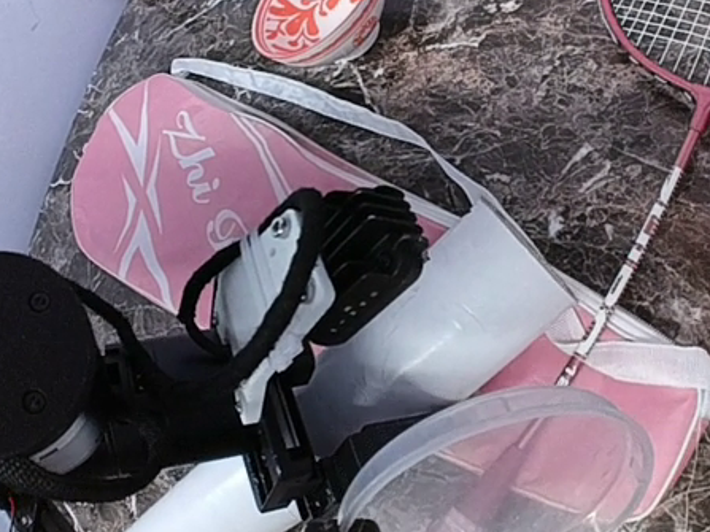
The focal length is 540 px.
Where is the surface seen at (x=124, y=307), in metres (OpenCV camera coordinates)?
(-0.223, 0.040, 0.496)

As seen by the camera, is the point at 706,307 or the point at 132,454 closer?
the point at 132,454

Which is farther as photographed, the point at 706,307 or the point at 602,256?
the point at 602,256

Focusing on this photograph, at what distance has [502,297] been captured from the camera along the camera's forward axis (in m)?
0.220

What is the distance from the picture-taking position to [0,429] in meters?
0.109

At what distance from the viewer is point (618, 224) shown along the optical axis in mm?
262

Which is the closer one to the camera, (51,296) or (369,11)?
(51,296)

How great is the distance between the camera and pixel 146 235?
49.4 centimetres

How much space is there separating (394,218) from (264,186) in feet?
0.870

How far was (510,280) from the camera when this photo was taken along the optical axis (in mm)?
219

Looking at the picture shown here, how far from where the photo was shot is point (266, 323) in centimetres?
16.2

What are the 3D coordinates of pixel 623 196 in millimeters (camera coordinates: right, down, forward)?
(142, -37, 264)

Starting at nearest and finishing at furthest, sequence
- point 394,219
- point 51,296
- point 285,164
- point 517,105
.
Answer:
point 51,296
point 394,219
point 517,105
point 285,164

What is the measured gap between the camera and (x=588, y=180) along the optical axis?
0.277m

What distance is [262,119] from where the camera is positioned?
1.414ft

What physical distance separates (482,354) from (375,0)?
0.826 feet

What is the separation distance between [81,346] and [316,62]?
295mm

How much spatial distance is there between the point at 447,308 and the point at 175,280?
29.4 cm

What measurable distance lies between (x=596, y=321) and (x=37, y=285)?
0.232 metres

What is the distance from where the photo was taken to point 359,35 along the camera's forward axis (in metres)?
0.354

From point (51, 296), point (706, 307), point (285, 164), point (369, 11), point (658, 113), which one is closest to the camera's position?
point (51, 296)

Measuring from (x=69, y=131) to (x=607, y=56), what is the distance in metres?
0.775

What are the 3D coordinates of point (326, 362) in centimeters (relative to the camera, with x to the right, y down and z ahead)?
(-1.3, 4.4, 24.3)
